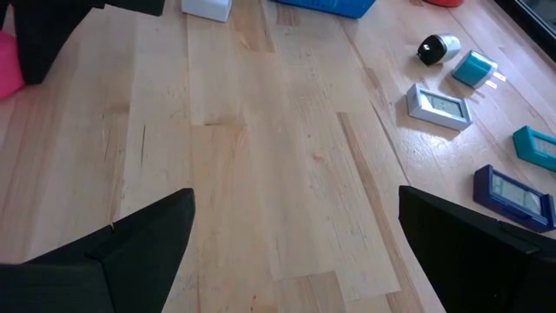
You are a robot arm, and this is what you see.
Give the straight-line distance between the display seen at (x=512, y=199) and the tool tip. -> Around 24.0 cm
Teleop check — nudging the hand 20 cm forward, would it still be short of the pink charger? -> No
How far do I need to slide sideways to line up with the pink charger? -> Left 20.1 cm
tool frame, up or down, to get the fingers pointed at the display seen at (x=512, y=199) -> Down
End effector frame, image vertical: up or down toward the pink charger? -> Up
